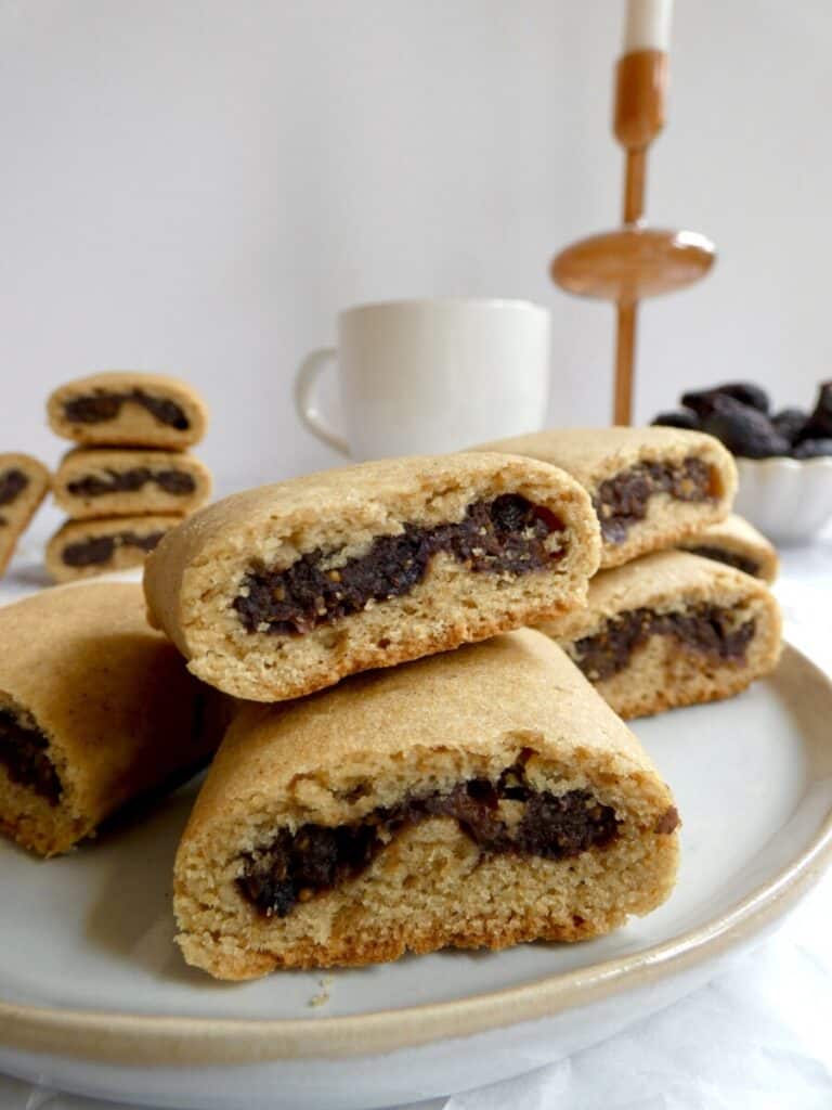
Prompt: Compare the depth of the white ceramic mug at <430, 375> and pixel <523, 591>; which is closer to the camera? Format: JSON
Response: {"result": "pixel <523, 591>"}

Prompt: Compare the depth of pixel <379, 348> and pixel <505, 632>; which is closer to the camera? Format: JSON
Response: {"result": "pixel <505, 632>"}

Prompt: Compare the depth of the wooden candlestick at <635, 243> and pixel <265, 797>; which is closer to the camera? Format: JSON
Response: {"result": "pixel <265, 797>"}

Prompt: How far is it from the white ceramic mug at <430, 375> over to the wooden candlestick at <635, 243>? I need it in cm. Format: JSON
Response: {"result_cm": 12.4}

